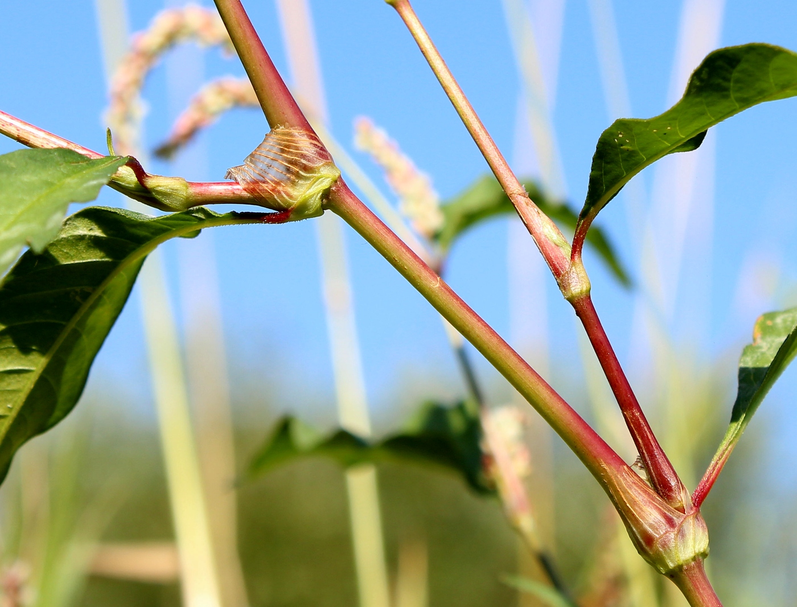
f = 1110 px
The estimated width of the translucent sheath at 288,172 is 0.4 in.
